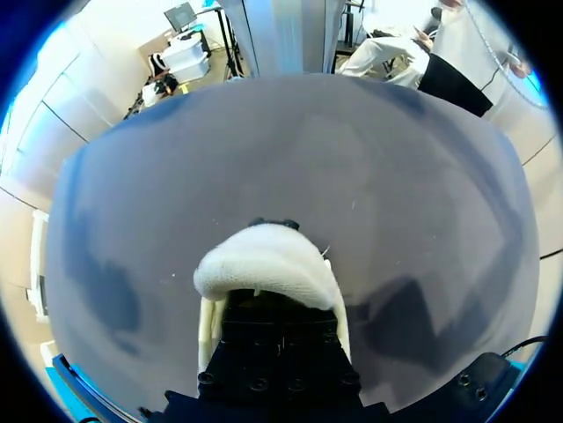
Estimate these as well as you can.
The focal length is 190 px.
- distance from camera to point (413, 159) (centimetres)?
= 18.3
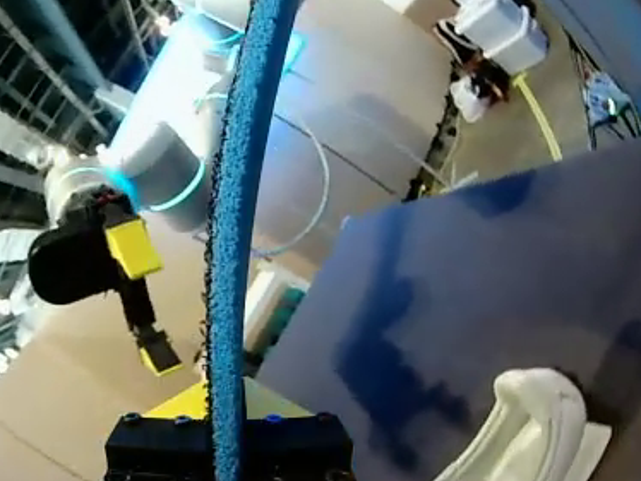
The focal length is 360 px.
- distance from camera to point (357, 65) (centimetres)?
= 232.5
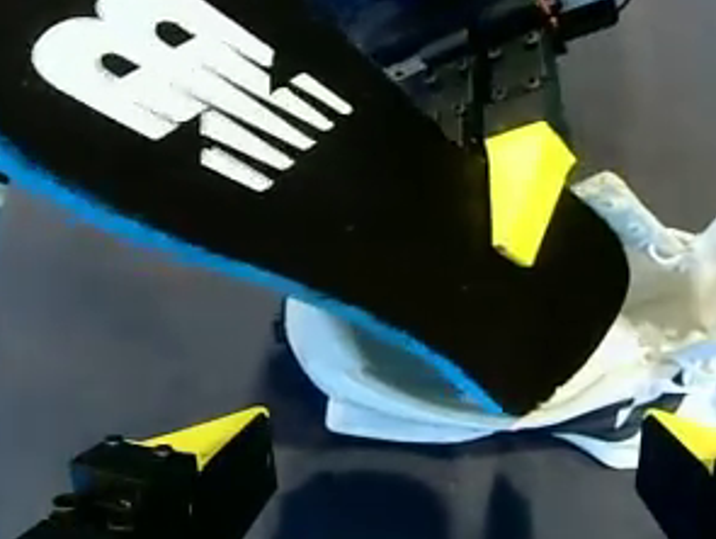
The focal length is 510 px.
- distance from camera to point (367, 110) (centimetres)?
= 10.8
